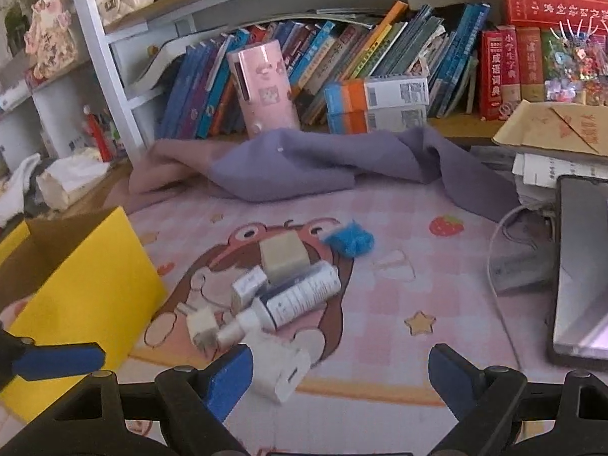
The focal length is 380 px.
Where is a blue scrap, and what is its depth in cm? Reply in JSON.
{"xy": [351, 237], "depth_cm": 37.3}
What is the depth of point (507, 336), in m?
0.272
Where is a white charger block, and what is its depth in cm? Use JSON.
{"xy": [278, 370], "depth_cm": 25.9}
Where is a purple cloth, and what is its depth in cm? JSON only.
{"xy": [331, 163], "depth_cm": 48.5}
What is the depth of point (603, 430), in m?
0.055
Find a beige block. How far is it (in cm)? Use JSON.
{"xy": [282, 250], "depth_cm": 36.6}
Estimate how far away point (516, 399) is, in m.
0.071
